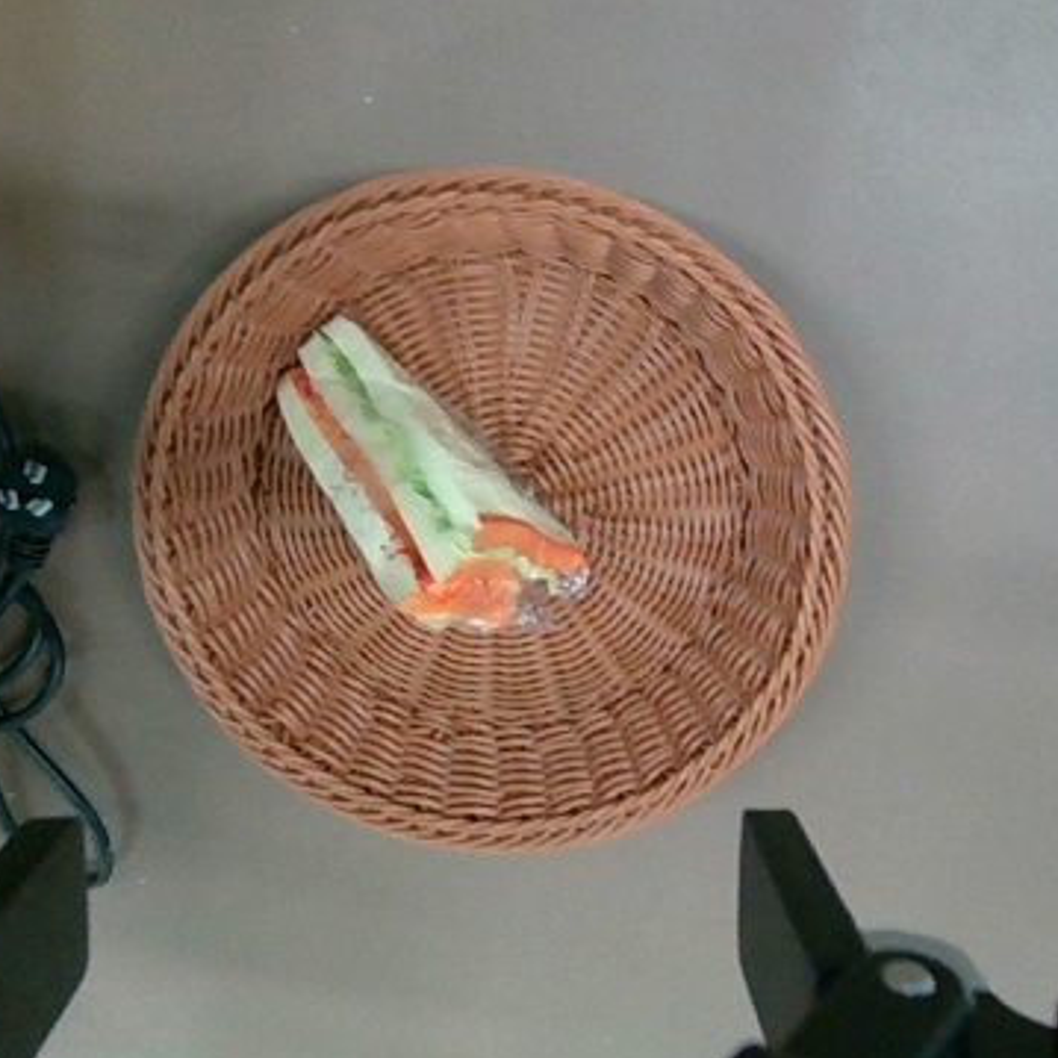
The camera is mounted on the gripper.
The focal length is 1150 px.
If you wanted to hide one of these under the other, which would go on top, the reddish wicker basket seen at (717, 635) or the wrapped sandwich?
the reddish wicker basket
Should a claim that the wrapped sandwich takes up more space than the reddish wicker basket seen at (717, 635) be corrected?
yes
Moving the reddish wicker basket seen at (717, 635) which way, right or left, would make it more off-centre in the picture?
right
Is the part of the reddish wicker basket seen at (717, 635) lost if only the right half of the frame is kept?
no
